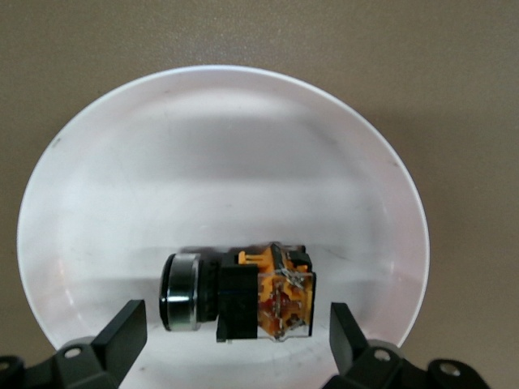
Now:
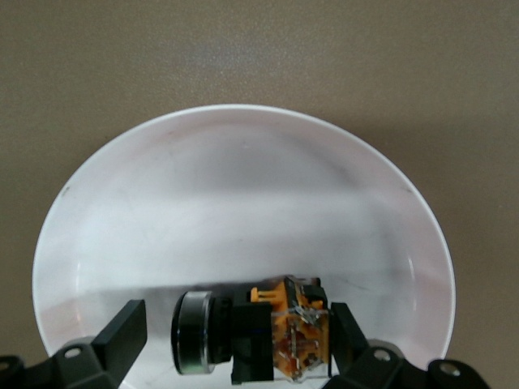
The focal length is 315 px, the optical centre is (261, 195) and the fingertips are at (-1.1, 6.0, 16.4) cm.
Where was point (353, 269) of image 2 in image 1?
[336, 239]
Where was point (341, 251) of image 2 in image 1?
[327, 221]
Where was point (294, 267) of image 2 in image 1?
[281, 234]
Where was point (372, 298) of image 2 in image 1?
[351, 268]
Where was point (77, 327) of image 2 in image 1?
[61, 283]
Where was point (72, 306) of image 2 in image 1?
[56, 262]
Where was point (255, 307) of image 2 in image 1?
[242, 269]
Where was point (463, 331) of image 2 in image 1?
[432, 303]
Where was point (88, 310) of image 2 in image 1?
[73, 267]
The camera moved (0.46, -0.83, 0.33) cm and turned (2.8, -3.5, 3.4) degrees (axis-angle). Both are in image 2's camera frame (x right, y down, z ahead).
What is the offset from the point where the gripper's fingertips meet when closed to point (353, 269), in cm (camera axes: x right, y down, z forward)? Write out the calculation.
Match in image 1: (336, 239)
Lens distortion: small
Corrected for the turn = (336, 239) rotated by (-2.8, 3.5, -3.4) degrees = (360, 250)
Parallax in y = 250 − 269 = -19 px
Pixels from centre = 250 − 195 = 55 px
Depth = (focal length × move down − pixels from centre × move ahead) ÷ parallax = (315 × (-0.83) − 55 × 0.33) ÷ (-19) = (-261.45 − 18.15) ÷ (-19) = -279.6 ÷ (-19) = 14.7 cm
Right of the camera = (x − centre x) × depth ÷ focal length = (353 − 261) × 14.7 ÷ 315 = 4.3 cm
Down from the camera = (y − centre y) × depth ÷ focal length = (269 − 195) × 14.7 ÷ 315 = 3.5 cm
From the fingertips = (right, down, depth) − fingertips = (4.3, 3.5, 14.7) − (-1.1, 6.0, 16.4) = (5.4, -2.5, -1.7) cm
Would the fingertips close on that exact spot? no
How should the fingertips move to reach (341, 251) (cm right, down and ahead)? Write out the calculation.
Match in image 1: (327, 221)
Lens distortion: small
Corrected for the turn = (327, 221) rotated by (-2.8, 3.5, -3.4) degrees = (350, 232)
Parallax in y = 232 − 251 = -19 px
Pixels from centre = 232 − 195 = 37 px
Depth = (focal length × move down − pixels from centre × move ahead) ÷ parallax = (315 × (-0.83) − 37 × 0.33) ÷ (-19) = (-261.45 − 12.21) ÷ (-19) = -273.66 ÷ (-19) = 14.4 cm
Right of the camera = (x − centre x) × depth ÷ focal length = (341 − 261) × 14.4 ÷ 315 = 3.7 cm
Down from the camera = (y − centre y) × depth ÷ focal length = (251 − 195) × 14.4 ÷ 315 = 2.6 cm
From the fingertips = (right, down, depth) − fingertips = (3.7, 2.6, 14.4) − (-1.1, 6.0, 16.4) = (4.8, -3.4, -2.0) cm
Would the fingertips close on that exact spot? no
